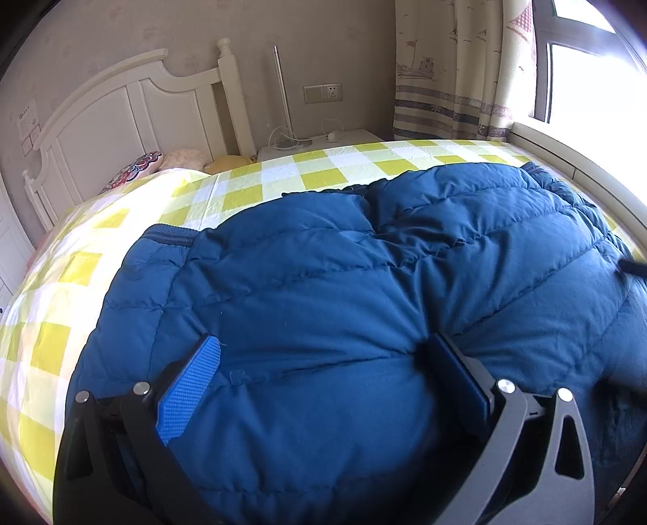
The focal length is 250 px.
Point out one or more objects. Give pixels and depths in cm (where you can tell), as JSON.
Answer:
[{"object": "window", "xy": [586, 81]}, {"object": "bed", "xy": [134, 225], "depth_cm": 27.7}, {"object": "white nightstand", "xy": [319, 147]}, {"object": "patterned curtain", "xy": [457, 68]}]

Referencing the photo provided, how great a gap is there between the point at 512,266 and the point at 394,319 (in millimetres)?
72

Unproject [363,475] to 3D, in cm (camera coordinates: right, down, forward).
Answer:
(1.4, 7.1, 6.3)

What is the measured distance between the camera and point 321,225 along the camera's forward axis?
151 millimetres

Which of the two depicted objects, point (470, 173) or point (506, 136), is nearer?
point (470, 173)

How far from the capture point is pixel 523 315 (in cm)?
8.9

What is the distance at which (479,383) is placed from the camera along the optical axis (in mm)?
65

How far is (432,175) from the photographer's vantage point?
0.582 ft

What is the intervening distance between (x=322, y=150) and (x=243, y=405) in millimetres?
404

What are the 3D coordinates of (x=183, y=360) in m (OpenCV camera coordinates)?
(-0.054, 0.036, 0.081)

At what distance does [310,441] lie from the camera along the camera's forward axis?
0.073 meters

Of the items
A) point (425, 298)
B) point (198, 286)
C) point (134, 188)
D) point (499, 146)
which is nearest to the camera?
point (425, 298)

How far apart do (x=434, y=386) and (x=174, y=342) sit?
0.403ft

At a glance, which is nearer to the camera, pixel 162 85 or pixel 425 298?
pixel 425 298

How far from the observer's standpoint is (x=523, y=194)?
0.151 m

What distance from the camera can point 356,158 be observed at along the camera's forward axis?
1.170 feet

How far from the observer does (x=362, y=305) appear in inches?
4.17

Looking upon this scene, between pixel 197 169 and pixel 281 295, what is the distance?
947 mm
